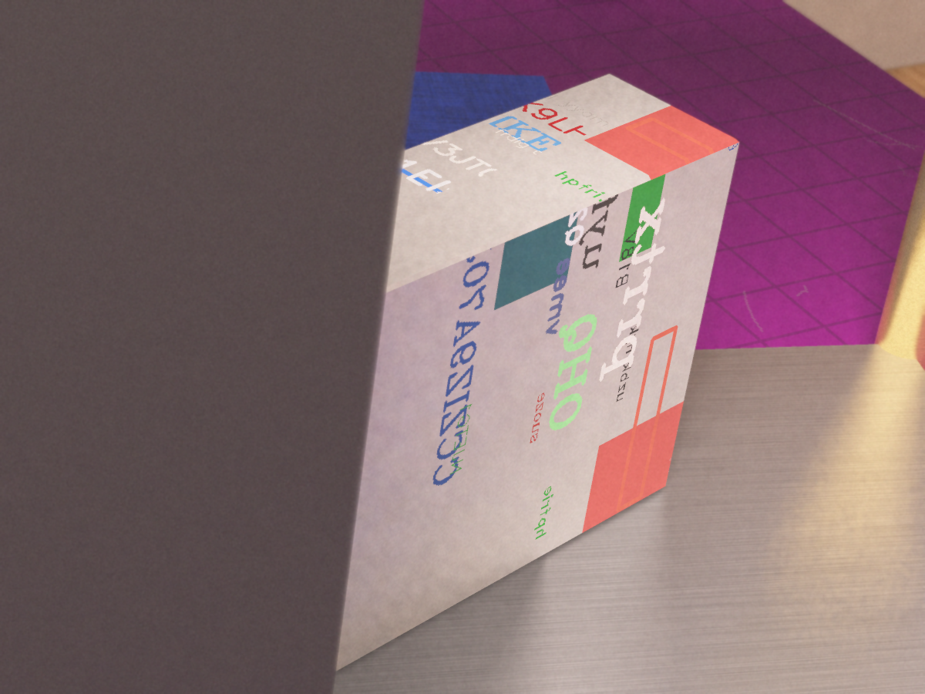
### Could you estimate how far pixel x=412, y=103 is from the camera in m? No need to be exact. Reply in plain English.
0.78 metres or so.

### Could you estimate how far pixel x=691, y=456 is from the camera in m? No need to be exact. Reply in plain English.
0.60 metres or so.

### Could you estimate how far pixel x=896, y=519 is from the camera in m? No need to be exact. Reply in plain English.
0.59 metres or so.

